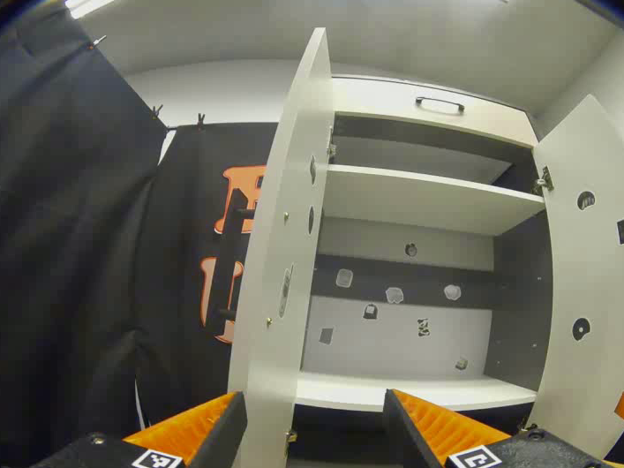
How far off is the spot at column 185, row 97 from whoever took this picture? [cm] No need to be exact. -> It's about 174cm away.
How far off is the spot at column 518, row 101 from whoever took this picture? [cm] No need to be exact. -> It's about 162cm away.
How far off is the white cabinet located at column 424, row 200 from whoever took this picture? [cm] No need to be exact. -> It's about 57cm away.
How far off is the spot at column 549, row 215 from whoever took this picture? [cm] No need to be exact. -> It's about 42cm away.
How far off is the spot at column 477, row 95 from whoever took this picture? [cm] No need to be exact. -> It's about 53cm away.
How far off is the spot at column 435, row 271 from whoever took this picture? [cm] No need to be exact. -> It's about 67cm away.
